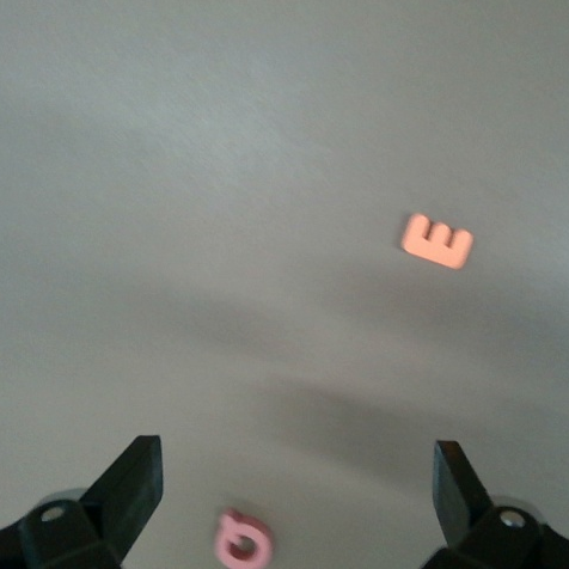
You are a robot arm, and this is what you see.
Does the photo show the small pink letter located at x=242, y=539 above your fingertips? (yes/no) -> No
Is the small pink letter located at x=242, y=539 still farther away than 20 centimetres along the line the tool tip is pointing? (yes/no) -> No
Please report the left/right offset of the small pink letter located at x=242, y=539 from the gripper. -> 42 millimetres to the left
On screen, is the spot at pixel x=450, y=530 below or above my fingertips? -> Below
